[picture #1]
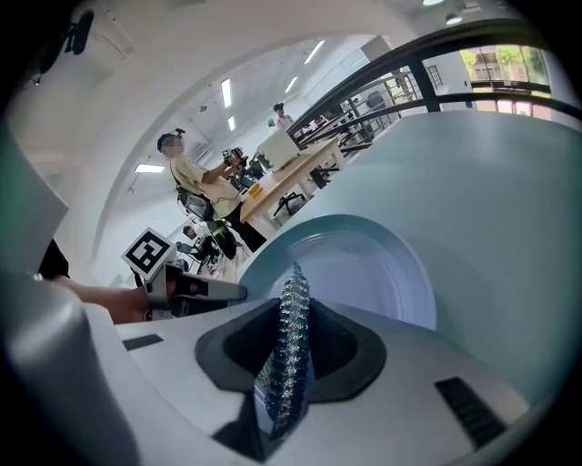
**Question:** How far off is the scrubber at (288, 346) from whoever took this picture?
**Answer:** 74mm.

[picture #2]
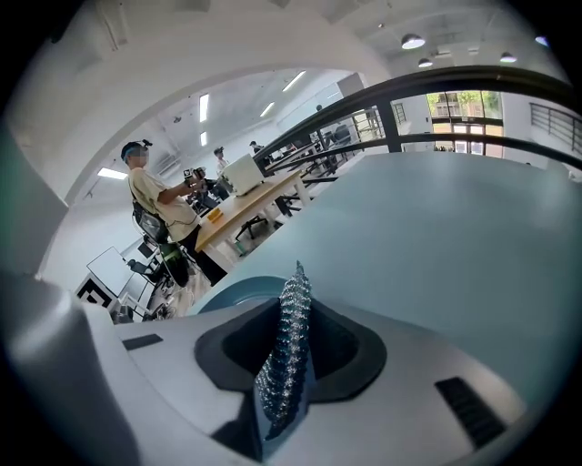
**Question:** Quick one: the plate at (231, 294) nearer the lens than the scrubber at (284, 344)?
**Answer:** No.

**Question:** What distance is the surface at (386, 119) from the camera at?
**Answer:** 401mm.

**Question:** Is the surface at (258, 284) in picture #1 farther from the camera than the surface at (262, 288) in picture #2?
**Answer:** Yes.

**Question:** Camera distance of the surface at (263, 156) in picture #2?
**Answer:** 1310mm.

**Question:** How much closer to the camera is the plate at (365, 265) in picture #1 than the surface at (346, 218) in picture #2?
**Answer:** 115mm.

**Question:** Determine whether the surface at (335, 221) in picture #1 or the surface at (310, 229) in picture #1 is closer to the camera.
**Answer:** The surface at (335, 221) in picture #1.

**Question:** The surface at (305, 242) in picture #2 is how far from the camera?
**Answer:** 259mm.

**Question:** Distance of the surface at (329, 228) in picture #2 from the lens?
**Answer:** 259mm.

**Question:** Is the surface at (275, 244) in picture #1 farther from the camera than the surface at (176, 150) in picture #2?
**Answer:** No.

